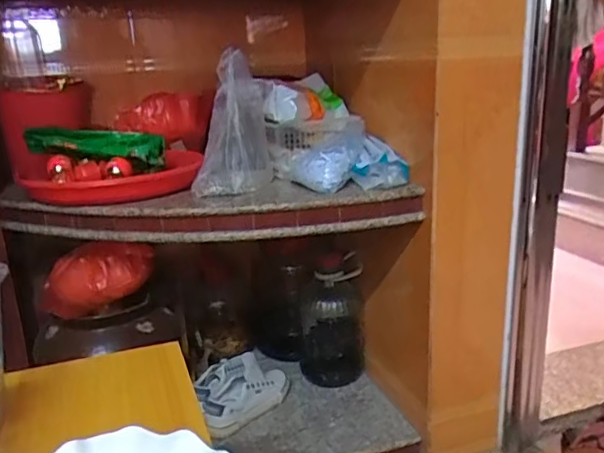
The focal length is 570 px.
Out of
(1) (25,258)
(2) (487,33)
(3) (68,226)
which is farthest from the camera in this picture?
(1) (25,258)

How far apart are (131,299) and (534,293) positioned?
2.717 ft

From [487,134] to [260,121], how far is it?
40.7cm

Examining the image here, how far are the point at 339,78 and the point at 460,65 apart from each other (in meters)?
0.432

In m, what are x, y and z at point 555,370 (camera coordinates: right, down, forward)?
(0.644, 0.366, 1.436)

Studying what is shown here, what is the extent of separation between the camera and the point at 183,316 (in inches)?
57.85

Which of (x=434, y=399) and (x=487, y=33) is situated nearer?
(x=487, y=33)

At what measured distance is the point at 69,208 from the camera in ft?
3.362

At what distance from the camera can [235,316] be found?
1482 mm

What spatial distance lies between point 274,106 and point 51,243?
522mm

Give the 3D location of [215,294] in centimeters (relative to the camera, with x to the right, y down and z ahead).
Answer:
(-22.3, 17.6, 145.8)

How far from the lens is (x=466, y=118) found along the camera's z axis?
3.147ft

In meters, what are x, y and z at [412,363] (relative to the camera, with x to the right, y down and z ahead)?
(0.265, 0.329, 1.358)

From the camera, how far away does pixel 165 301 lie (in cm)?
146.1

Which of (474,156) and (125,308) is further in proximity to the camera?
(125,308)

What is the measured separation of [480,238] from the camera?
1.068 meters

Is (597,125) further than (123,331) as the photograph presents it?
Yes

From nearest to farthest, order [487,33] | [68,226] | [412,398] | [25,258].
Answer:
[487,33] → [68,226] → [25,258] → [412,398]

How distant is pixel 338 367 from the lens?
1.359 metres

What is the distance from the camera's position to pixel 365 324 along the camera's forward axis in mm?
1301

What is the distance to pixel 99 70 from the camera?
4.256 ft

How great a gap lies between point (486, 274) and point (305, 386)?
523 millimetres

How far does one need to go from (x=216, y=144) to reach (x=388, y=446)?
2.288ft
